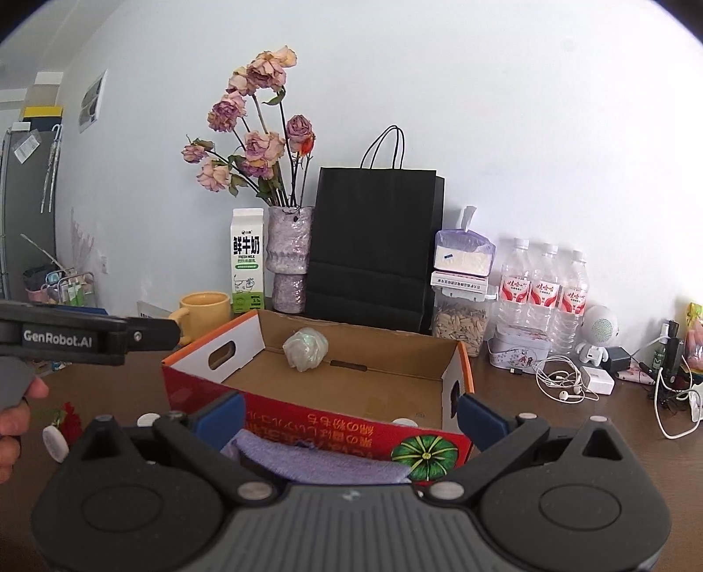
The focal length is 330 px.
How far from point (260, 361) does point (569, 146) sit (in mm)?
712

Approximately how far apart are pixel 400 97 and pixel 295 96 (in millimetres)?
287

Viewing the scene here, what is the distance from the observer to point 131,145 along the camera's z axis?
3.432ft

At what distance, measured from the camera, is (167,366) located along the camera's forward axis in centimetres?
30.8

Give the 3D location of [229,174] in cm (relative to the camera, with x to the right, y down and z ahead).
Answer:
(-26.3, -30.5, 61.8)

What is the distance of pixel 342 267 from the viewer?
0.646 meters

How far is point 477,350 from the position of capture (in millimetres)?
563

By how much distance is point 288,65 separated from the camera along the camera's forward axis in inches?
16.57

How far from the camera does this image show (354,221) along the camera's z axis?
0.617 meters

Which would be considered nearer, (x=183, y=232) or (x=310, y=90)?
(x=310, y=90)

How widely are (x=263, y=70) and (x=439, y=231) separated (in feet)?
1.313

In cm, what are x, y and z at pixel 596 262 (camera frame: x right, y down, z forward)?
(49.6, -11.2, 52.1)

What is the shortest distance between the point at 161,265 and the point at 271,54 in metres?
0.949

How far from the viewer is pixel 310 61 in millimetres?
653

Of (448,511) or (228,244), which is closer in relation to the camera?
(448,511)

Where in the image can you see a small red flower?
[70, 419]

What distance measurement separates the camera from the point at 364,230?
24.06 inches

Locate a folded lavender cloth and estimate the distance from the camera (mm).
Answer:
[316,457], 260 mm

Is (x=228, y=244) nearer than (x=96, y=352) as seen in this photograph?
No
